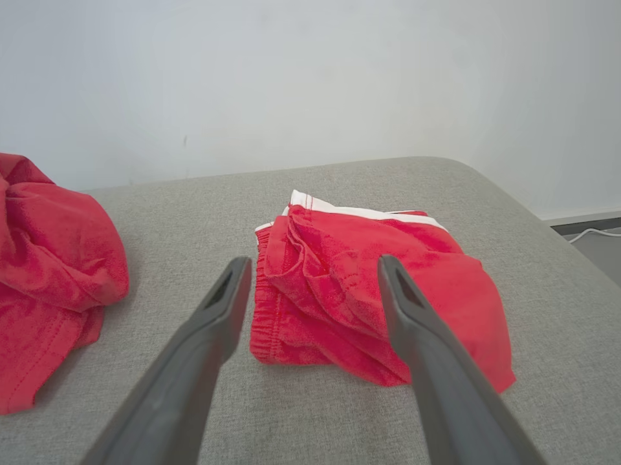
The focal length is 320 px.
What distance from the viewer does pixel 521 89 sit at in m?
0.557

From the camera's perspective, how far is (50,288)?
0.178 m

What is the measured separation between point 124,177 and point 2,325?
44.3cm

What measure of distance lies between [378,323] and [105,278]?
0.580ft

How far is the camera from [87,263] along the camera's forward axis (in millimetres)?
212

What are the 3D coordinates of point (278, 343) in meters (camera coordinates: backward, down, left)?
(-0.169, 0.059, 0.017)

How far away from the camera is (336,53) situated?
0.495 meters

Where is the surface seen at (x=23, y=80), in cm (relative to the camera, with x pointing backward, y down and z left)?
(-46.7, -22.9, 43.0)

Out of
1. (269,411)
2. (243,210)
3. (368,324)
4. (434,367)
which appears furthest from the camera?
(243,210)

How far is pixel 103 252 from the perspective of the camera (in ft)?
0.735

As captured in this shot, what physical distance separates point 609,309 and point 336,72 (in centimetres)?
46.8

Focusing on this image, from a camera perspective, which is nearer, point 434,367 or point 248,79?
point 434,367

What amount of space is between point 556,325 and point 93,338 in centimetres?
31.5

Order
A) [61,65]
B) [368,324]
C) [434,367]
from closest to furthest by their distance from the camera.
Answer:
[434,367]
[368,324]
[61,65]

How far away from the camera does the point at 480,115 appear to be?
57.8 cm

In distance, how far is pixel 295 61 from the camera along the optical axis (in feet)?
1.623

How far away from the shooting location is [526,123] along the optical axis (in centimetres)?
59.9

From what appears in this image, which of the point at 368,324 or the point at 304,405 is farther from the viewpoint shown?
the point at 304,405

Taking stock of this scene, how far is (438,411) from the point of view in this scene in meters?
0.064

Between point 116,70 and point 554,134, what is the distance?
0.809 metres

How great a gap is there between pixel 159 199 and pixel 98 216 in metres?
0.131

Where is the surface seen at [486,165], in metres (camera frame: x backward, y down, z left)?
(-0.643, -0.140, -0.368)

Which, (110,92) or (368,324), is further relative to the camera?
(110,92)
